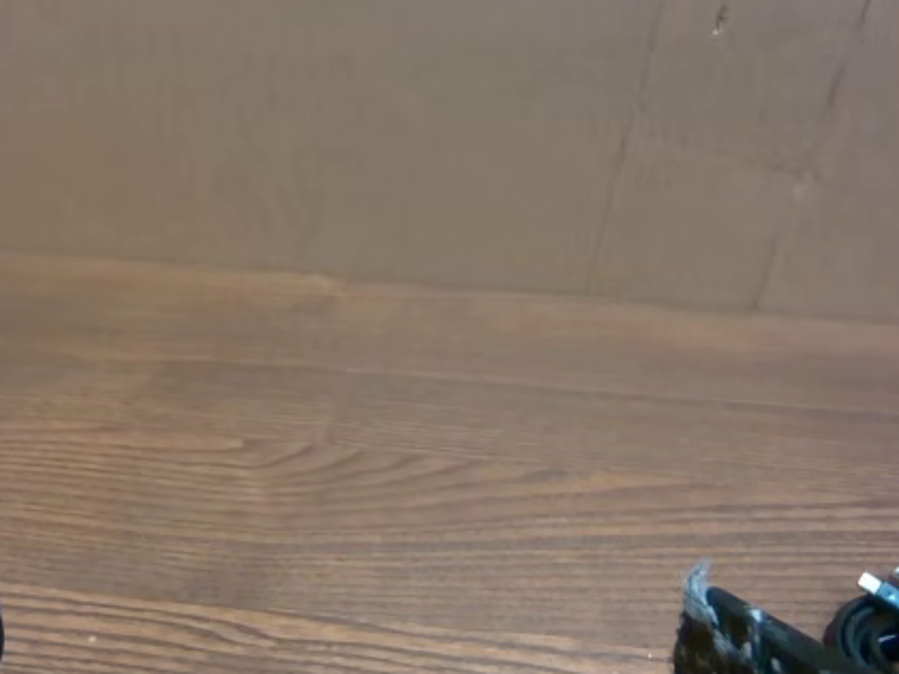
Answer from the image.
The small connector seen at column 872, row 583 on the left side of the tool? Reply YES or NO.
NO.
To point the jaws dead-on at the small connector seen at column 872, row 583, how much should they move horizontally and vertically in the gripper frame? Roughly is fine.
Move the gripper 23 cm right and 15 cm down.
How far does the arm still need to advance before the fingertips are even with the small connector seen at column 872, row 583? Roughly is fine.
Close to 16 cm.
